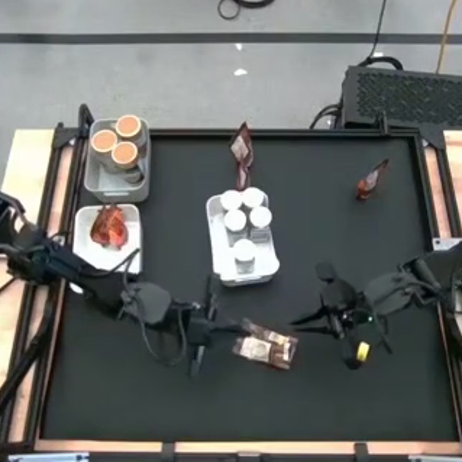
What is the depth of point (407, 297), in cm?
69.0
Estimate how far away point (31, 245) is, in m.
0.676
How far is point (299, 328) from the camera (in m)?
0.826
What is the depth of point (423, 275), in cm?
75.4
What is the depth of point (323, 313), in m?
0.821
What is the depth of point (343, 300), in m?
0.738
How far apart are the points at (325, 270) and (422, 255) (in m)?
0.168
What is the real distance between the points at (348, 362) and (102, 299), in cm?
41.5
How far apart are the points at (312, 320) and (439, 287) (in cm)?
22.4
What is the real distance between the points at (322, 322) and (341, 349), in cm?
6.5
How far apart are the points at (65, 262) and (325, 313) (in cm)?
44.8
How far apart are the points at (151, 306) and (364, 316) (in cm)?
35.4
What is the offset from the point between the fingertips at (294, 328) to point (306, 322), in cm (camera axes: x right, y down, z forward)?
2.0, -1.3, -0.9
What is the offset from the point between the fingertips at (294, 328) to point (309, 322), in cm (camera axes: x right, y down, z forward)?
2.5, -1.2, -0.7
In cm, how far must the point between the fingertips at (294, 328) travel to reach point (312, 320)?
3.5
